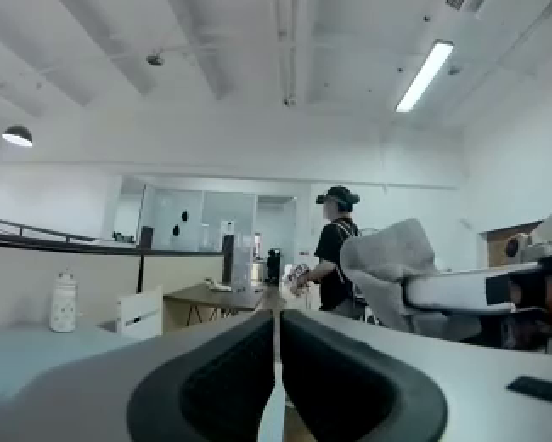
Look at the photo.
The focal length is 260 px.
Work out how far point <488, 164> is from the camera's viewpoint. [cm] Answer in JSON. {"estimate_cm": 315.5}
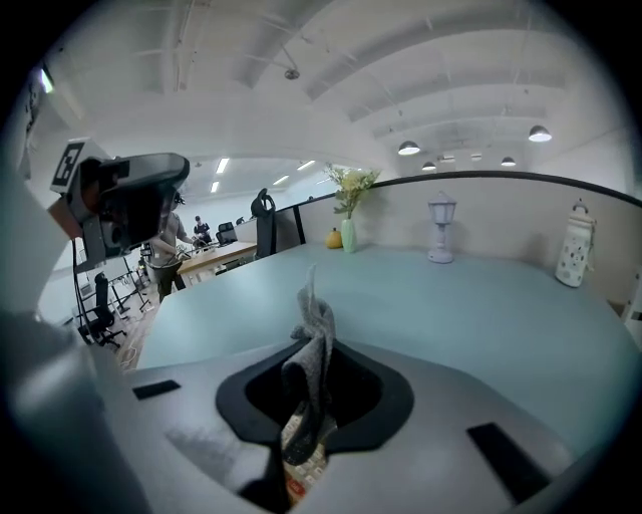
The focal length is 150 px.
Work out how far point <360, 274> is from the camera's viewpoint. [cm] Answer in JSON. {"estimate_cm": 37.9}
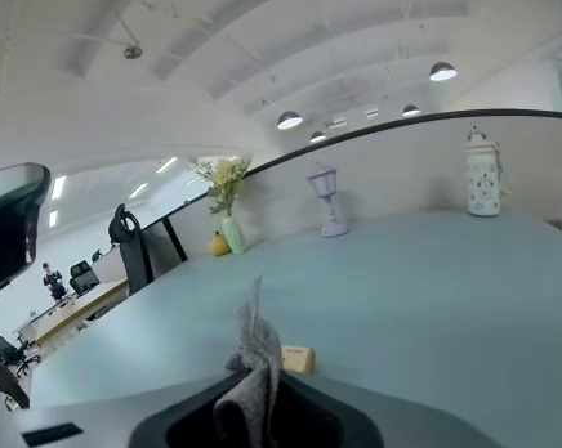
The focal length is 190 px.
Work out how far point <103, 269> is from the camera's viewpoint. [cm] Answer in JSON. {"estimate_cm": 139.9}
